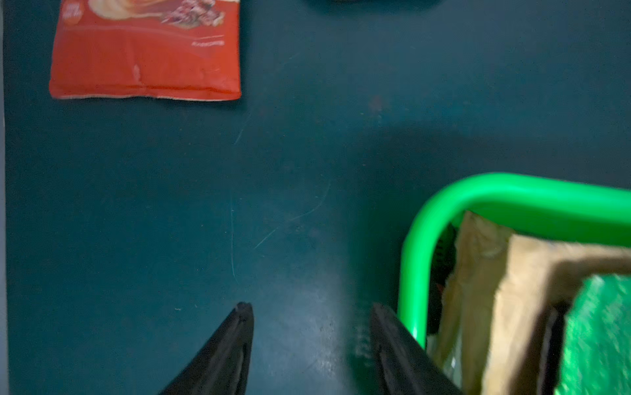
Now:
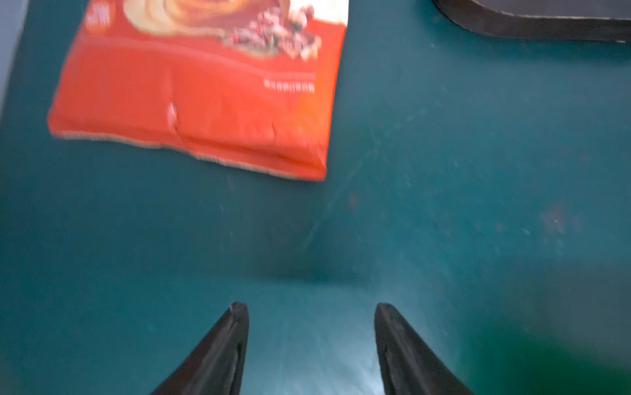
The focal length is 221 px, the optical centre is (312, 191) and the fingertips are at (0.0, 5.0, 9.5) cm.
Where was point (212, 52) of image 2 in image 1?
[155, 28]
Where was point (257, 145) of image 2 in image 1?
[194, 84]
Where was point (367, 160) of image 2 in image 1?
[268, 86]
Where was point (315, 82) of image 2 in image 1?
[224, 39]
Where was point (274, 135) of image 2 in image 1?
[203, 76]
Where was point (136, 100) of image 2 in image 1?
[110, 65]
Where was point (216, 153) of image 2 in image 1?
[170, 94]
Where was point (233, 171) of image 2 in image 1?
[183, 106]
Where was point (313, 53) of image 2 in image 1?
[220, 21]
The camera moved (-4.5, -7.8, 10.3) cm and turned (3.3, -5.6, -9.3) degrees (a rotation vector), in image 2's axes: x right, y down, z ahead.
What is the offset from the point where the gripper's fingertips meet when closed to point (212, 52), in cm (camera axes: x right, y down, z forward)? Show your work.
Same point in image 1: (155, 28)
Lens distortion: small, but non-square pixels can throw off triangulation
Depth by eye ≈ 13.8 cm
Right of the camera ≈ -6.2 cm
Down from the camera ≈ -8.1 cm
Offset = (right, down, depth) − fingertips = (-6.2, -8.1, 13.8) − (0.0, 5.0, 9.5) = (-6.2, -13.1, 4.3) cm
Between the fingers? no
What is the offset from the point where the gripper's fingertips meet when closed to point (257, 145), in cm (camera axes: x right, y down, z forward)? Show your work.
Same point in image 1: (194, 84)
Lens distortion: small, but non-square pixels can throw off triangulation
Depth by eye ≈ 13.9 cm
Right of the camera ≈ -3.4 cm
Down from the camera ≈ -2.7 cm
Offset = (right, down, depth) − fingertips = (-3.4, -2.7, 13.9) − (0.0, 5.0, 9.5) = (-3.4, -7.7, 4.4) cm
Between the fingers? no
